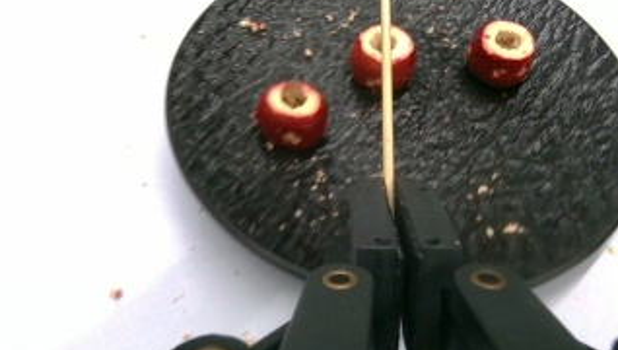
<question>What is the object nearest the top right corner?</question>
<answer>It is a small round red piece with a pale top and a hole in it.</answer>
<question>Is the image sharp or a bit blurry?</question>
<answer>A bit blurry and grainy.</answer>
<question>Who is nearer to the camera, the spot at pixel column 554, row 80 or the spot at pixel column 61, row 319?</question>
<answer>the spot at pixel column 61, row 319</answer>
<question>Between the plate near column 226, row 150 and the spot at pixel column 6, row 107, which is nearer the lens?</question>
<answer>the plate near column 226, row 150</answer>
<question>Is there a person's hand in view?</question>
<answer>No, none is visible.</answer>
